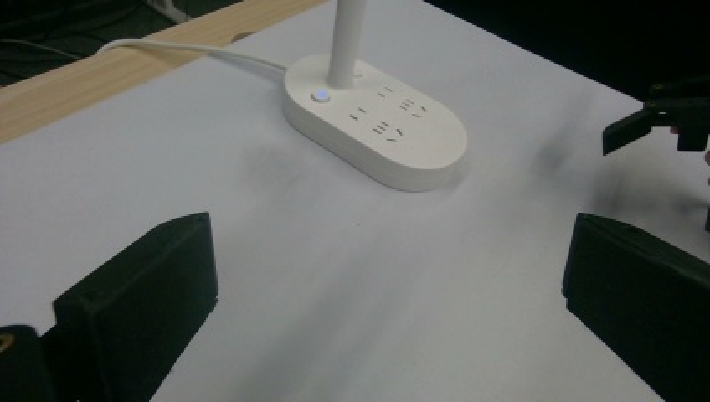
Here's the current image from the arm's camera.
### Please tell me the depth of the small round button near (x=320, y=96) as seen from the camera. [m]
It's about 0.315m away.

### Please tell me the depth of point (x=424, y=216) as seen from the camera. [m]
It's about 0.295m away.

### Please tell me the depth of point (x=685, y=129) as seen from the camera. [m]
It's about 0.287m away.

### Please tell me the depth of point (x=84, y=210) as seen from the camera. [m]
It's about 0.253m away.

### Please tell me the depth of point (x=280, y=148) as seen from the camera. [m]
It's about 0.315m away.

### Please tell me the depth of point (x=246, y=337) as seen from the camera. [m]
It's about 0.219m away.

